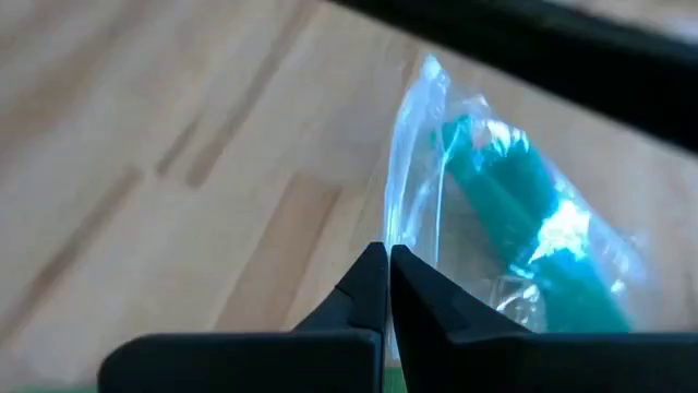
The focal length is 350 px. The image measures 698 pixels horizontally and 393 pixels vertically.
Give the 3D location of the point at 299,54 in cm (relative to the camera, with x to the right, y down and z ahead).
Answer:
(-4.0, -10.3, 25.1)

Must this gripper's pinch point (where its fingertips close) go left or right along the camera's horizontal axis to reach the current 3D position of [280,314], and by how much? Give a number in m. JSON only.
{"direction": "left", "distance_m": 0.047}

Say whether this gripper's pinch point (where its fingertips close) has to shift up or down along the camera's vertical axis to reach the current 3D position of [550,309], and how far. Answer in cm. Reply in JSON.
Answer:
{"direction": "down", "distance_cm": 3.9}

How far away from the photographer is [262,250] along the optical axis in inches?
7.28

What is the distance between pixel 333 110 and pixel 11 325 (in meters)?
0.195

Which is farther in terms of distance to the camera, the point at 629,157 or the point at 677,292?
the point at 629,157

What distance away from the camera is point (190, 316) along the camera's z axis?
6.56 inches

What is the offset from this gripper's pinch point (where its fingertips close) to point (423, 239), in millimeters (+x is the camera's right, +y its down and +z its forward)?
(28, 5, 88)

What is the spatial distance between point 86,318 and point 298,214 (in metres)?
0.109

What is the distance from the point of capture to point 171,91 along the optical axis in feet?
0.733

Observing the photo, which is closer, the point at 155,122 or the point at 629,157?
the point at 155,122

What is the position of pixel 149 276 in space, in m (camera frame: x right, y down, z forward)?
(-0.101, 0.039, 0.172)

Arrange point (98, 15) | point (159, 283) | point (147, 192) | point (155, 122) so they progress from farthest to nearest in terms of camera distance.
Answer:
point (98, 15), point (155, 122), point (147, 192), point (159, 283)

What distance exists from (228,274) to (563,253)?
172mm

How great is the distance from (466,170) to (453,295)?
125mm

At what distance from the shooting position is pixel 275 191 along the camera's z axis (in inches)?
7.91

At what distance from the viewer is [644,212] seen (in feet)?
0.746

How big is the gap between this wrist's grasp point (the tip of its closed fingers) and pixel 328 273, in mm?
81

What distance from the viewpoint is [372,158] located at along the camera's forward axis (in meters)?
0.219

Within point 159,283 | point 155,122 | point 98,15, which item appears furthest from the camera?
point 98,15

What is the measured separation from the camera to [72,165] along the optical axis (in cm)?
19.3

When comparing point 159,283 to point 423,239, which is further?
point 423,239

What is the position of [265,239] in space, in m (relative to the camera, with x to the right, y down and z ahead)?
(-0.048, 0.022, 0.188)

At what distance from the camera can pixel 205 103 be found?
0.729 ft

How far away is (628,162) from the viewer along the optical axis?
245mm

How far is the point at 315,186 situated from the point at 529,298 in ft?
0.429

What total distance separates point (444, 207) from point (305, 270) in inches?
3.39
